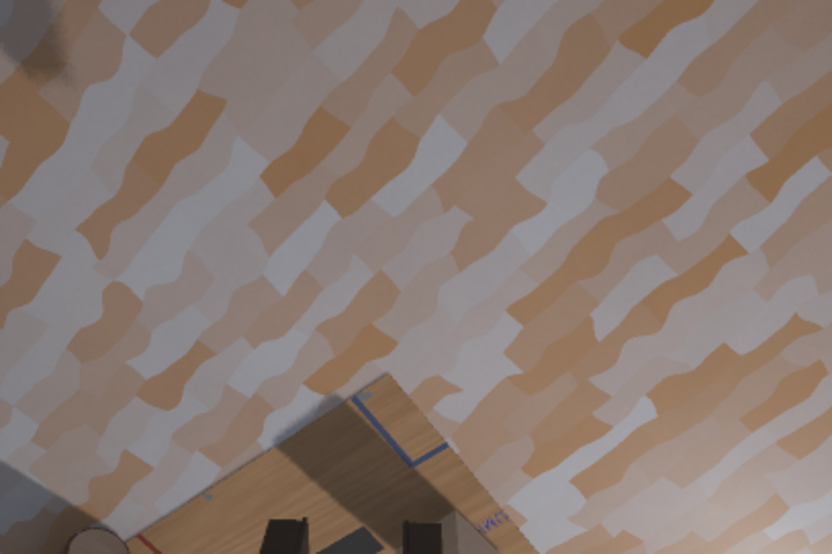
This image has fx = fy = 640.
Compute the depth of the spot at x=148, y=375 in camera coordinates.
[A] 9 centimeters
[B] 19 centimeters
-> B
Compute the depth of the spot at x=172, y=303 in camera coordinates.
[A] 33 centimeters
[B] 10 centimeters
[C] 18 centimeters
-> C
I need to point straight at the spot at x=148, y=375. How much left/right, how much up/down?
[A] 7 centimeters right, 1 centimeter up
[B] 7 centimeters left, 1 centimeter up
-> B
In the wrist camera's image, what's the vertical gap between the spot at x=172, y=303 and the gripper's pointing direction?
[A] 4 centimeters down
[B] 4 centimeters up
-> B
Identify whether the spot at x=172, y=303 is left or right of the gripper in the image.
[A] right
[B] left
-> B
